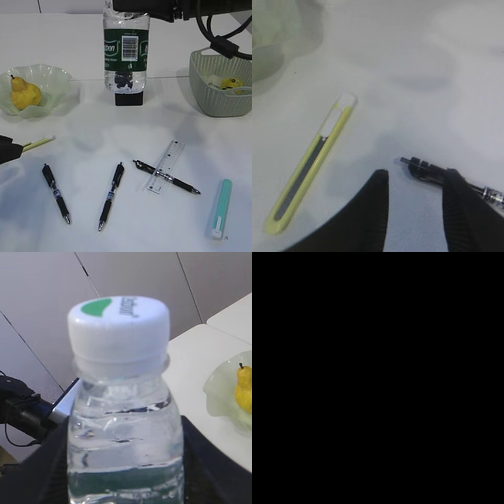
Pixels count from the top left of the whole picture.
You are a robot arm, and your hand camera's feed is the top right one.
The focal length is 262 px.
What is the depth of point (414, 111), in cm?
25.9
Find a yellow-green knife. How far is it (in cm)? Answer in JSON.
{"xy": [313, 163], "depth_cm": 22.3}
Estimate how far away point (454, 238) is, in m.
0.098
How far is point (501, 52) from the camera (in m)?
0.300
